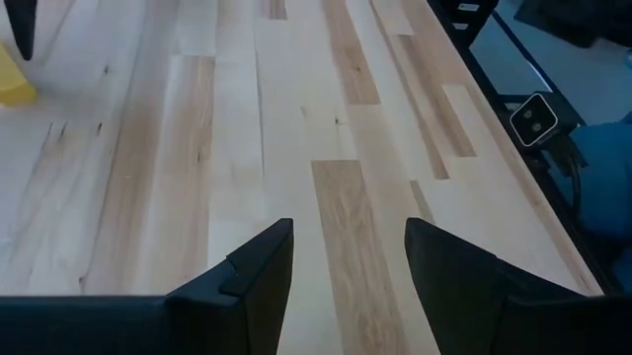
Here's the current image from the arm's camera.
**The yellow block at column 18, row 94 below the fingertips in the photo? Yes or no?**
no

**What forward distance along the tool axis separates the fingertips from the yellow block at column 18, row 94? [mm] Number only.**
189

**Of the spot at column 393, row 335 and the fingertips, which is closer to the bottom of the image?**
the spot at column 393, row 335

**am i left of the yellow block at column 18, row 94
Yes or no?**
no

